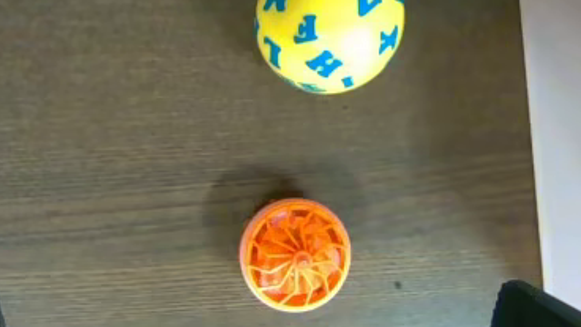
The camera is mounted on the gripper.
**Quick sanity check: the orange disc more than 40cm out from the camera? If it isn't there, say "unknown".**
No

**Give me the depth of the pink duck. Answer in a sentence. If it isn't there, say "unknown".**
unknown

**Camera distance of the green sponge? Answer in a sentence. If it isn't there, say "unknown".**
unknown

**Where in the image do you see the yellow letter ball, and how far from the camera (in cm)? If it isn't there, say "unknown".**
column 330, row 19, 20.3cm

